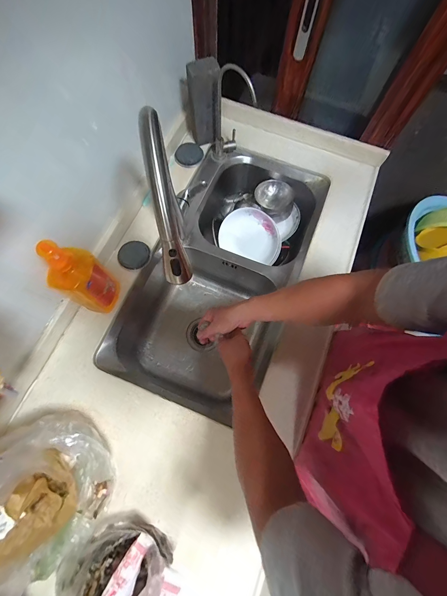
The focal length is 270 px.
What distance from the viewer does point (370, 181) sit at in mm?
780

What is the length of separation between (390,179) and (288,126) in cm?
39.6

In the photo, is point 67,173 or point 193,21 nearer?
point 193,21

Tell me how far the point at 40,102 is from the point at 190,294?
88.6 cm

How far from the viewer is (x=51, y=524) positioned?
477 millimetres

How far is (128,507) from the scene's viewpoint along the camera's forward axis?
1.774ft

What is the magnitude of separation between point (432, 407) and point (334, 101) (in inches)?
39.50

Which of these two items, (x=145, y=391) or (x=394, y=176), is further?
(x=394, y=176)

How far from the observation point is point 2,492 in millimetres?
431

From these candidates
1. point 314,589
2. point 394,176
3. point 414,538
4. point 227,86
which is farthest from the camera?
point 394,176

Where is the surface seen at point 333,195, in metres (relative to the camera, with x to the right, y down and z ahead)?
(0.317, -0.297, 0.771)

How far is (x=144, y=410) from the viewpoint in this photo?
0.596m

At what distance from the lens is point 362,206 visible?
740mm

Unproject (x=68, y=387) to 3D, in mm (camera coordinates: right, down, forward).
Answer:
(-351, 203, 602)

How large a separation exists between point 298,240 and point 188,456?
2.220 feet

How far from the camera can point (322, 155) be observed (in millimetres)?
849

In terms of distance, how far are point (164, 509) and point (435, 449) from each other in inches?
21.85

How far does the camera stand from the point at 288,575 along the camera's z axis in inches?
10.26

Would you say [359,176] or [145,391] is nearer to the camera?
[145,391]

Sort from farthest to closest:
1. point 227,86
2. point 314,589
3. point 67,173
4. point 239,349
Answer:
point 67,173 > point 227,86 > point 239,349 > point 314,589

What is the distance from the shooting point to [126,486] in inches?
21.63

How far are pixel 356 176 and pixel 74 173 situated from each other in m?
1.076

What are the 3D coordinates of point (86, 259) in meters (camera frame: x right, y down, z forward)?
(-0.276, -0.078, 0.537)
